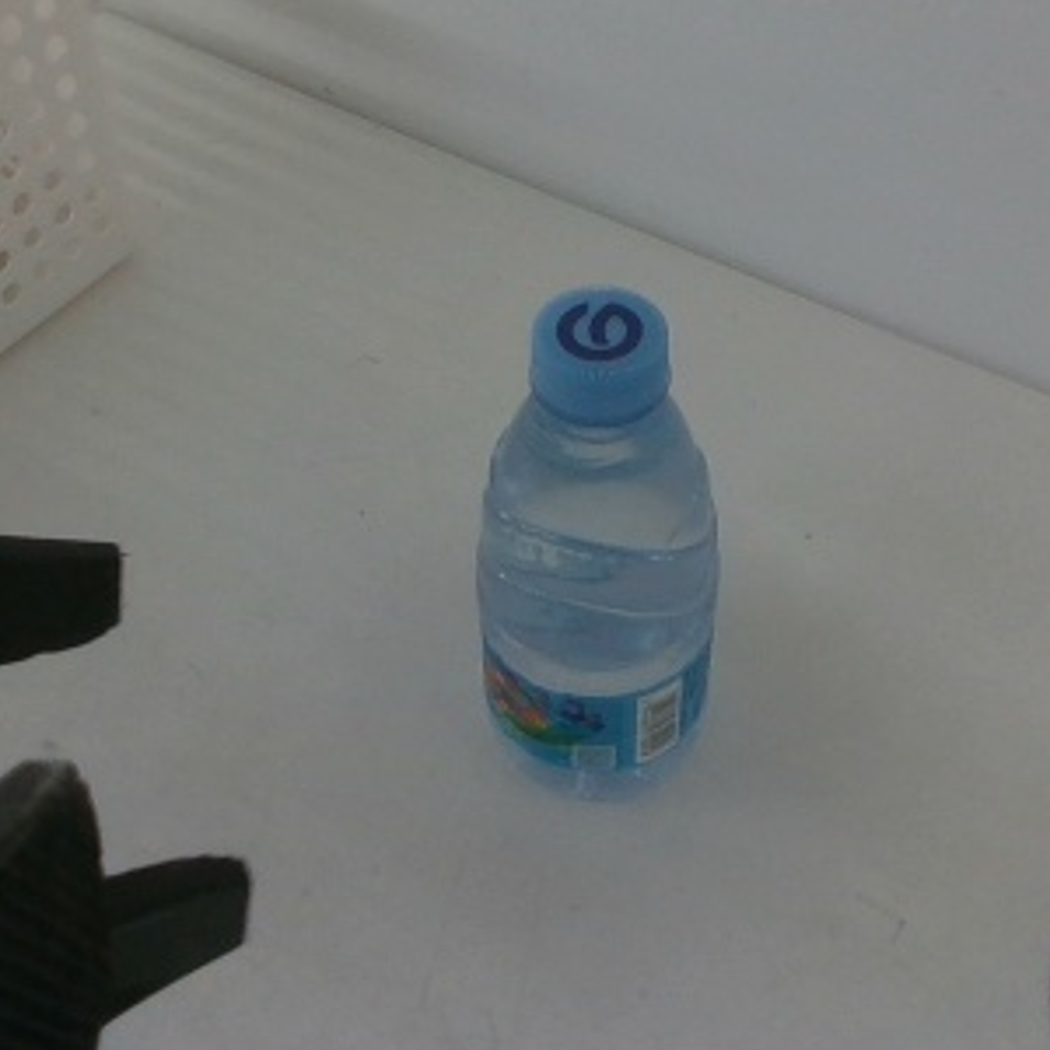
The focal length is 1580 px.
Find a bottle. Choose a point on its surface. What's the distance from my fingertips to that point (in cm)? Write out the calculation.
Where the fingertips would meet: at (585, 881), depth ≈ 11.9 cm
Bottle: at (603, 572), depth ≈ 38.0 cm
Forward = object depth − fingertip depth = 38.0 − 11.9 = 26.1 cm
Right of the fingertips ≈ 1.9 cm
Down from the fingertips ≈ -0.4 cm
Straight-line distance = √(forward² + right² + down²) = √(26.1² + 1.9² + (-0.4)²) = 26.2 cm
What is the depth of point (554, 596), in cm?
38.9
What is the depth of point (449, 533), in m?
0.528
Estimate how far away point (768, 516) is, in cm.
53.0
